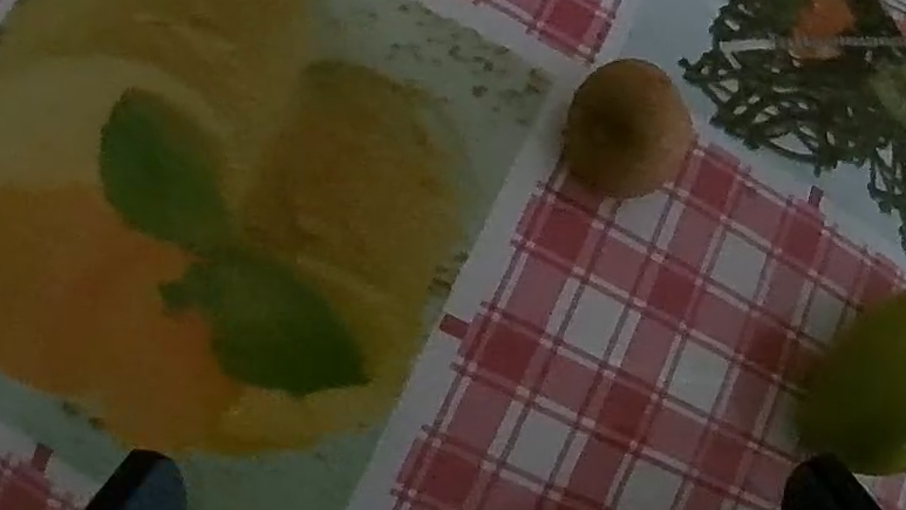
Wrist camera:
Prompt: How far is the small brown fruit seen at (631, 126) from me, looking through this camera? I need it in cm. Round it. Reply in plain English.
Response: Roughly 13 centimeters from the viewpoint.

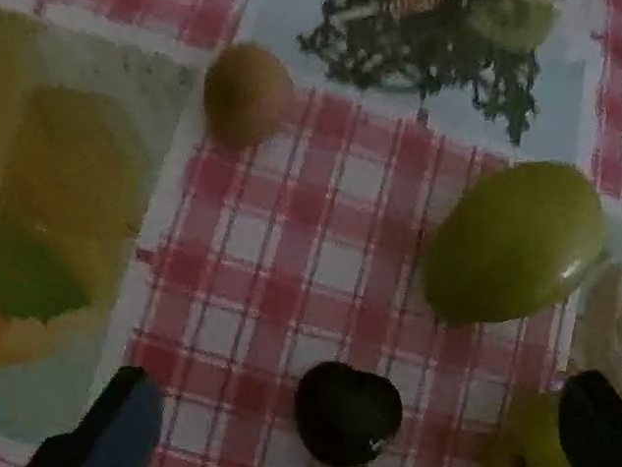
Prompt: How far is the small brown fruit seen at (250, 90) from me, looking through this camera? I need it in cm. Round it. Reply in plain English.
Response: Roughly 15 centimeters from the viewpoint.

